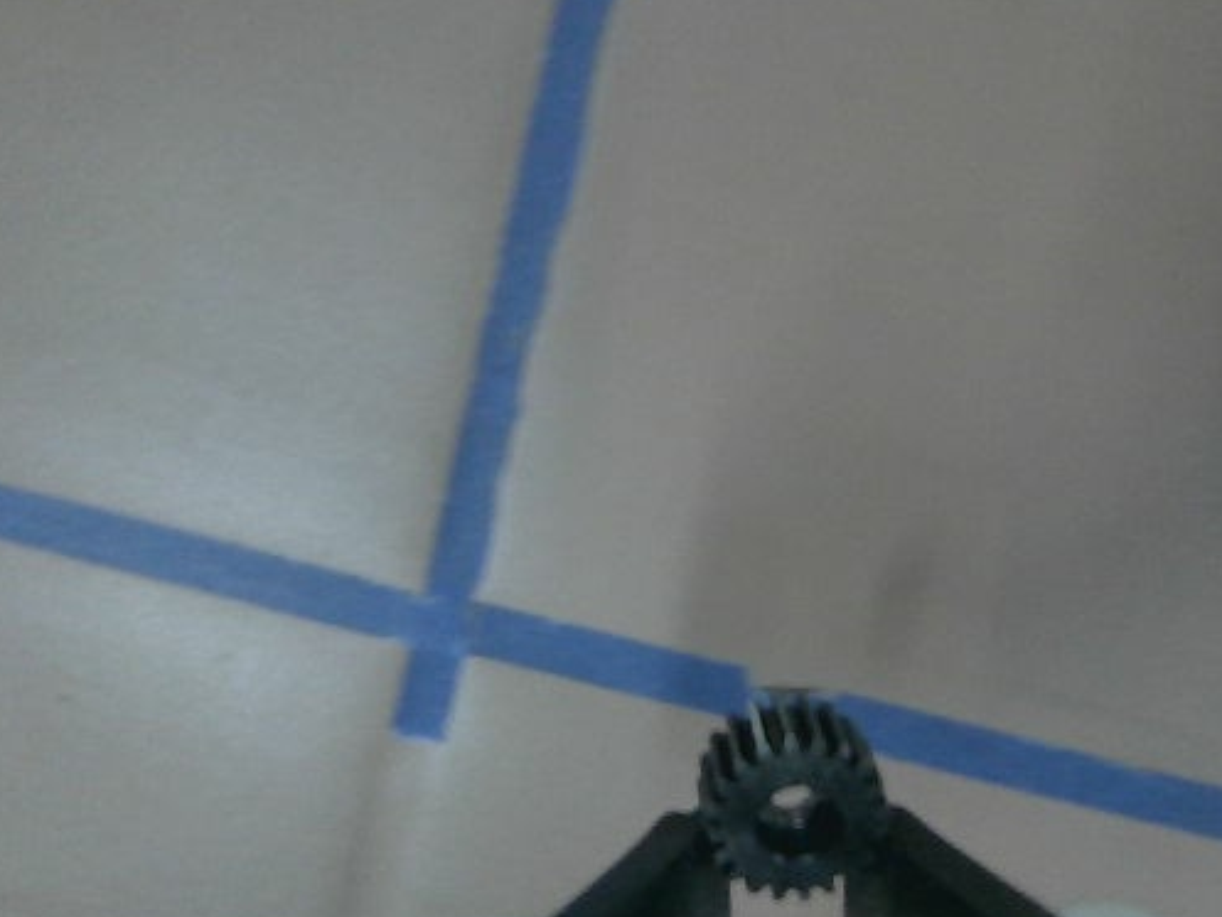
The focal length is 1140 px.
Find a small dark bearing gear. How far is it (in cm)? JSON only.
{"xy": [792, 807], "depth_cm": 13.4}
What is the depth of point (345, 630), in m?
0.202
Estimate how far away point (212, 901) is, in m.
0.208
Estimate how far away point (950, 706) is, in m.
0.203
